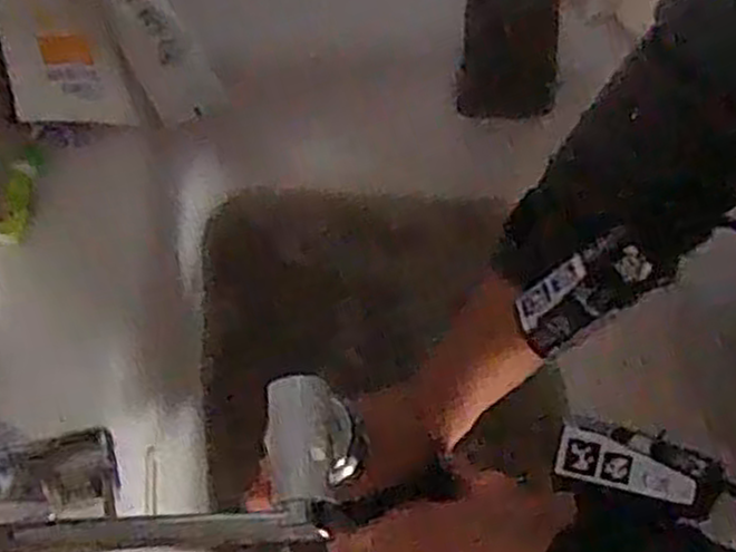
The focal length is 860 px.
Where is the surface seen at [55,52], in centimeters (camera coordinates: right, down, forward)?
(-21.3, -15.1, 60.7)

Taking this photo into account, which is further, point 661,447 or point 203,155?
point 203,155

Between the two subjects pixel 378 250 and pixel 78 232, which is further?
pixel 378 250

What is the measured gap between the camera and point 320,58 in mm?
630

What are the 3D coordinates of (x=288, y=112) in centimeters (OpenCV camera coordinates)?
(-5.7, -11.6, 63.1)

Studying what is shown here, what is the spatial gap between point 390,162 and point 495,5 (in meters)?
0.133

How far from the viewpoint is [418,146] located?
0.657m

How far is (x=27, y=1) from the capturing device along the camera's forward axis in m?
0.613

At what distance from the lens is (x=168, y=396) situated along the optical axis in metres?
0.573

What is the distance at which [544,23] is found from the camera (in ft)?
2.026

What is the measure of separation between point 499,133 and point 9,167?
34.2 cm

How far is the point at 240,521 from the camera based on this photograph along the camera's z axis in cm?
34.5

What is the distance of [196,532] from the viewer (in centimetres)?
34.4

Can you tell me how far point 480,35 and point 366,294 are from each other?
8.00 inches

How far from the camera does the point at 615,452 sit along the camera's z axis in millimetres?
373

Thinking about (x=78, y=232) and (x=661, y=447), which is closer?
(x=661, y=447)

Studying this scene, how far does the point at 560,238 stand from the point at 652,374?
0.195 metres

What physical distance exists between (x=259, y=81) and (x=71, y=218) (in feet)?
0.527

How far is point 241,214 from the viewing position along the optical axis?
636 millimetres

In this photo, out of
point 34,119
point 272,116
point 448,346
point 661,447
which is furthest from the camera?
point 272,116

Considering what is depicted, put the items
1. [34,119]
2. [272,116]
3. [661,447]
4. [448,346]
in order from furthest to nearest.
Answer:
1. [272,116]
2. [34,119]
3. [448,346]
4. [661,447]

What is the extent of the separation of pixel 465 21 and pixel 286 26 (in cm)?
12.7

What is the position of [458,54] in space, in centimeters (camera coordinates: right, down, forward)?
(6.5, -15.8, 63.1)
